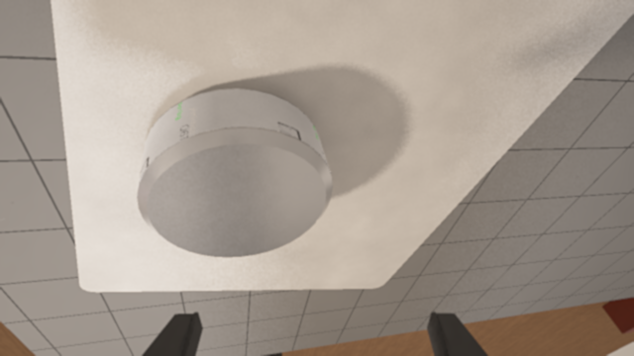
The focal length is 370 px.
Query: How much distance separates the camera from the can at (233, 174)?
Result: Its depth is about 14.9 cm.
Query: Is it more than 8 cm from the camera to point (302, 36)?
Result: Yes
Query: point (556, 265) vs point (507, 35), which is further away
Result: Point (556, 265) is the more distant one.
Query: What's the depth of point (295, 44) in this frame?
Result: That's 15.2 cm.
